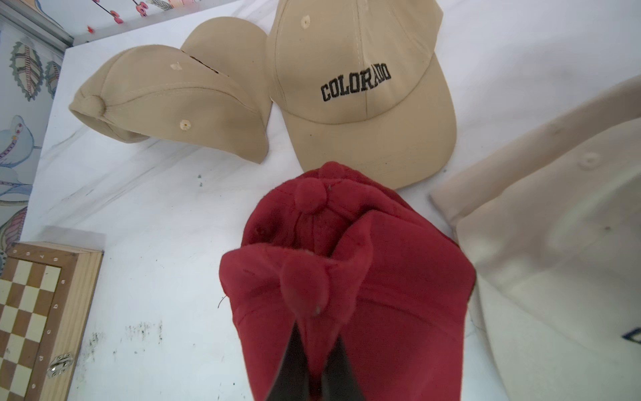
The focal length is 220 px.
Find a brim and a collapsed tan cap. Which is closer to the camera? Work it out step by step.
Brim: pixel (397, 146), depth ≈ 22.0 cm
Collapsed tan cap: pixel (192, 95), depth ≈ 19.5 cm
Depths: 19.5 < 22.0
Answer: collapsed tan cap
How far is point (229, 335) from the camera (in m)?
0.234
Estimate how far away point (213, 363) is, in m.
0.233
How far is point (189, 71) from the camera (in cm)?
20.1
